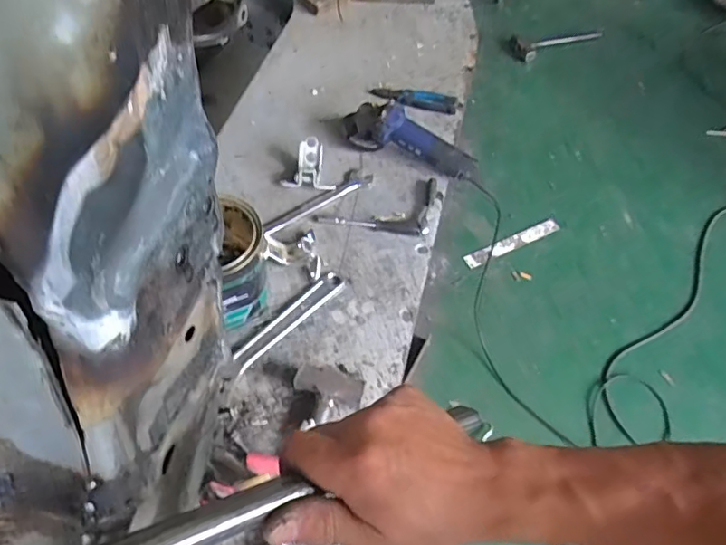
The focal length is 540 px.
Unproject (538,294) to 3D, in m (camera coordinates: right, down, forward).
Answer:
(0.524, 0.066, 1.627)

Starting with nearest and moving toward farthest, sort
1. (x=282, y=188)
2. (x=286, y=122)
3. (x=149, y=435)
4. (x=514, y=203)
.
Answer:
(x=149, y=435)
(x=282, y=188)
(x=286, y=122)
(x=514, y=203)

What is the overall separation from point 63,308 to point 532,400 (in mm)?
1434

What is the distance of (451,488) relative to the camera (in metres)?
0.299

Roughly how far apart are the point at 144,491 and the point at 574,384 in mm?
1338

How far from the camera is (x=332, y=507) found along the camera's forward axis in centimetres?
29.2

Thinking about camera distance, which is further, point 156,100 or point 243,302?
point 243,302

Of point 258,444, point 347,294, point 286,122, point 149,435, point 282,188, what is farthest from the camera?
point 286,122

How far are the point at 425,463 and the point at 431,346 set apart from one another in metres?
1.210

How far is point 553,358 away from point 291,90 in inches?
38.18

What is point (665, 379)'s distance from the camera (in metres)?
1.453

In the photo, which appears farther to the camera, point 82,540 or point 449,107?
point 449,107

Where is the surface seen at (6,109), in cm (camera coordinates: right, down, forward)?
(-8.8, -4.0, 13.5)

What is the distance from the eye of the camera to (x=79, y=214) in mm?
171

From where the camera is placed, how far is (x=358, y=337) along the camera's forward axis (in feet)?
3.020

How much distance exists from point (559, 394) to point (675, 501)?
3.992 ft

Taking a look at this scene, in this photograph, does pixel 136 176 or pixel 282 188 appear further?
pixel 282 188

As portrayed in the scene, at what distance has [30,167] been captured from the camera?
0.147 m

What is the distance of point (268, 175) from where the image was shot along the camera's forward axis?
43.89 inches

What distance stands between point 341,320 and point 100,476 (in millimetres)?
692

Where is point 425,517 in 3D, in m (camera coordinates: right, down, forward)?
(0.033, 0.130, 0.289)

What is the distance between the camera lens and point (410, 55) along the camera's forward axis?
4.670 ft

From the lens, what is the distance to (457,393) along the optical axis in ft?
4.724
